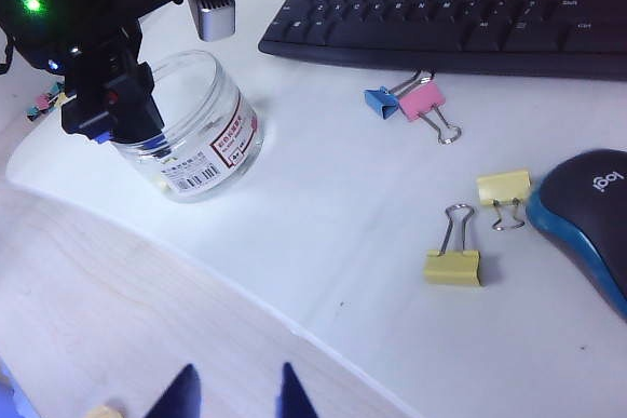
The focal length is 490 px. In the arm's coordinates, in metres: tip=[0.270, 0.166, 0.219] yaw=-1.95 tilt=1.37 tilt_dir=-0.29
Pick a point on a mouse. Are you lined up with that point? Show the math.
Mouse: at (577, 204)
Going straight down, the gripper lands: below the image
Gap right in the image ≈ 0.094 m
Gap up in the image ≈ 0.101 m
Image right, in the arm's axes = (cos(yaw), sin(yaw)) = (cos(-1.95), sin(-1.95)) = (-0.370, -0.929)
Image up, in the arm's axes = (-sin(yaw), cos(yaw)) = (0.929, -0.370)
Move = gap right × image right + gap up × image up = 0.094 × (-0.370, -0.929) + 0.101 × (0.929, -0.370) = (0.059, -0.125) m
New position = tip + move = (0.270, 0.166) + (0.059, -0.125) = (0.329, 0.041) m
Length of the move = √(0.059² + (-0.125)²) = 0.138 m
Lined up (within 0.02 m)? 0.138 ≥ 0.02, so no
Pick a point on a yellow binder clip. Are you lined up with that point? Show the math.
Yellow binder clip: at (455, 267)
Going straight down, the gripper lands: below the image
Gap right in the image ≈ 0.039 m
Gap up in the image ≈ 0.100 m
Image right, in the arm's axes = (cos(yaw), sin(yaw)) = (cos(-1.95), sin(-1.95)) = (-0.370, -0.929)
Image up, in the arm's axes = (-sin(yaw), cos(yaw)) = (0.929, -0.370)
Move = gap right × image right + gap up × image up = 0.039 × (-0.370, -0.929) + 0.100 × (0.929, -0.370) = (0.078, -0.073) m
New position = tip + move = (0.270, 0.166) + (0.078, -0.073) = (0.348, 0.093) m
Length of the move = √(0.078² + (-0.073)²) = 0.107 m
Lined up (within 0.02 m)? 0.107 ≥ 0.02, so no
